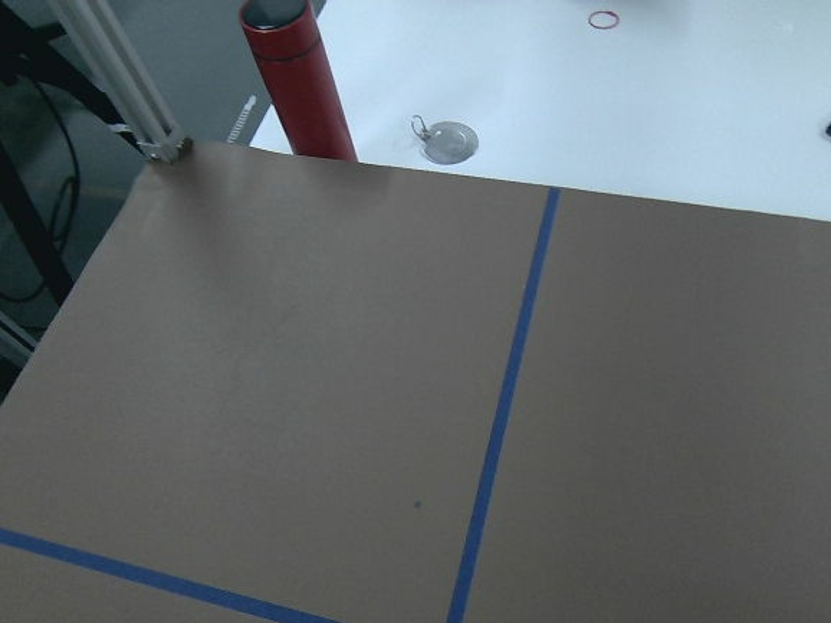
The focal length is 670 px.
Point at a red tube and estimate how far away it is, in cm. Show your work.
Pixel: (296, 78)
Edge pixels: (267, 90), (330, 71)
Span in the image = √((330 − 267)² + (90 − 71)²) = 66 px
True span ≈ 6.1 cm
Distance from the camera = focal length × true span / span in the image = 670 × 6.1 / 66 = 61.9 cm
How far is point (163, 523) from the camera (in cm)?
48.0
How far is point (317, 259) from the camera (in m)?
0.585
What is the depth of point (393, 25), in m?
0.906
